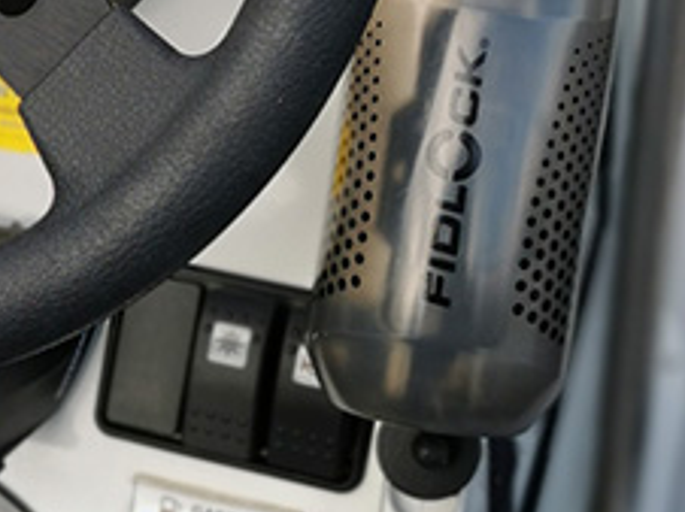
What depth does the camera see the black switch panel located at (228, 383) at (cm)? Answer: 81.3 centimetres.
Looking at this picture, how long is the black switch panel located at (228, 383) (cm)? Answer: 9.3 centimetres.
